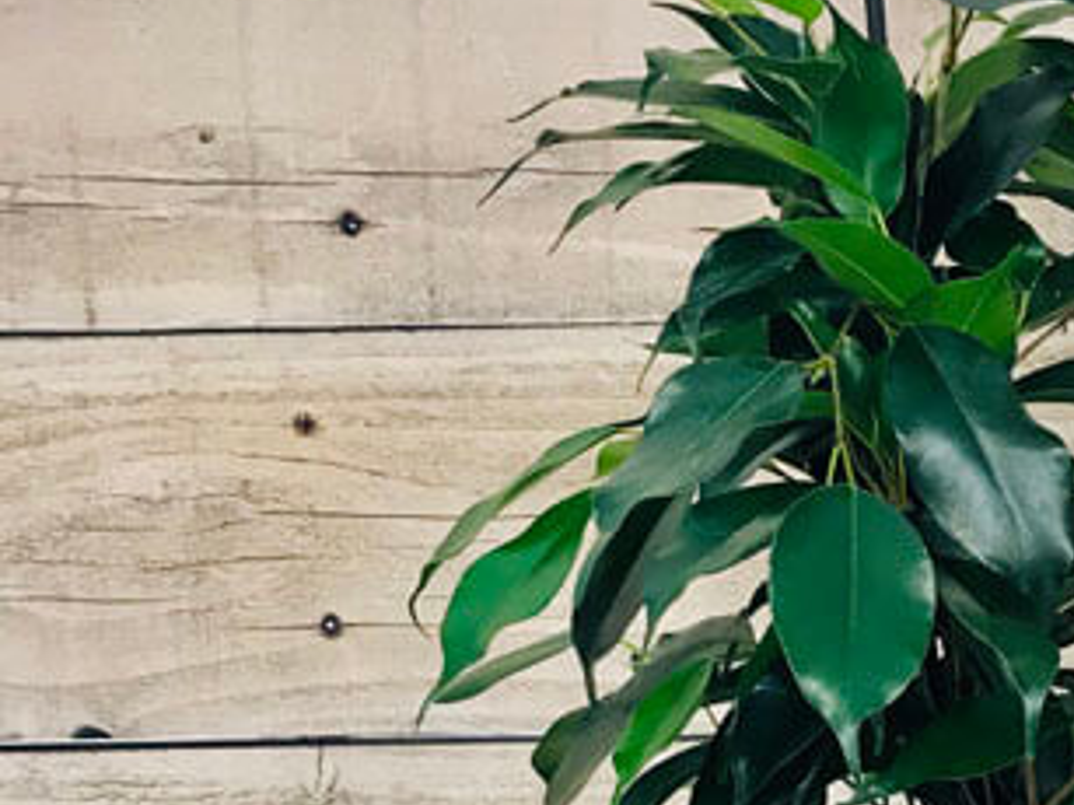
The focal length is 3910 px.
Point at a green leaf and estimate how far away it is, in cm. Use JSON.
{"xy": [981, 460], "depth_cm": 105.0}
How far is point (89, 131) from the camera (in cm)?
150.7
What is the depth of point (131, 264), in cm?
151.9
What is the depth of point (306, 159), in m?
1.507
